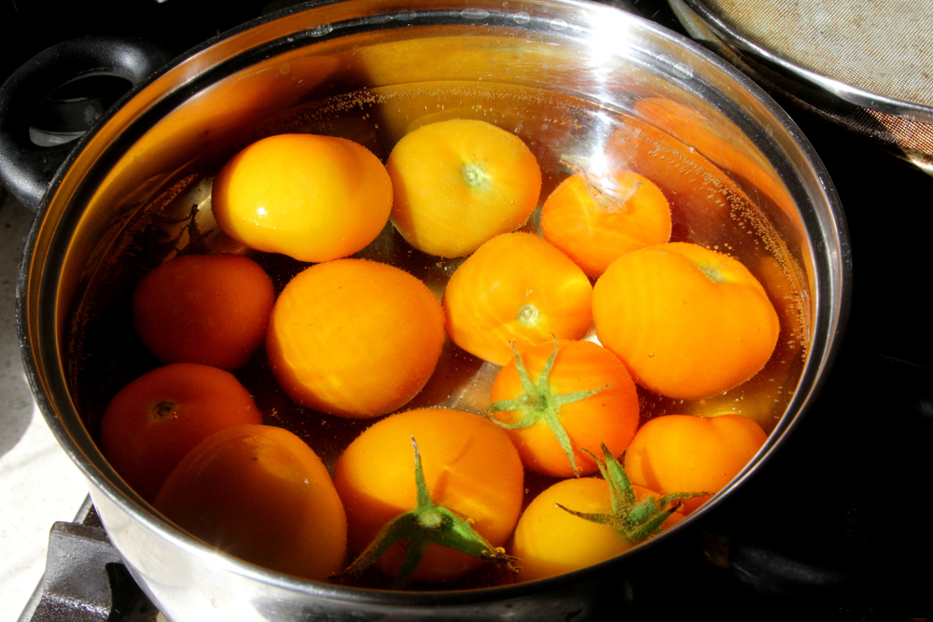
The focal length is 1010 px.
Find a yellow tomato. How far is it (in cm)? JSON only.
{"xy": [259, 500], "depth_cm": 30.5}
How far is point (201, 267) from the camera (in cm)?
38.7
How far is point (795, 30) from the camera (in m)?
0.43
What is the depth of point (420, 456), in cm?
32.1
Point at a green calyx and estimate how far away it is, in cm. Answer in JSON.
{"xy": [424, 533], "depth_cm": 31.3}
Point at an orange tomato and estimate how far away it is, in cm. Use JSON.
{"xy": [450, 481], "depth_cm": 32.2}
